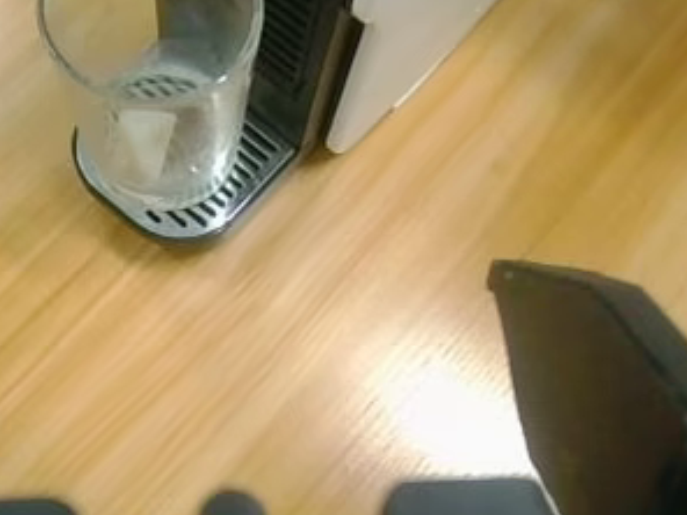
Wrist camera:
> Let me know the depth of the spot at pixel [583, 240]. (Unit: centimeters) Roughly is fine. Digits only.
36
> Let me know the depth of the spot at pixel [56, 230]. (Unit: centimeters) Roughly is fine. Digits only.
30
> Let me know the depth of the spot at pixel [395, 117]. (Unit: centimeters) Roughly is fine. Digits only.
36
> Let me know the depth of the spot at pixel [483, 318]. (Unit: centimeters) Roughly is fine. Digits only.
33
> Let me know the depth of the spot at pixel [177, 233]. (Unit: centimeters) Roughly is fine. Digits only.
29
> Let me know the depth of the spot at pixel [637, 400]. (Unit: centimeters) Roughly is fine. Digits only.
9
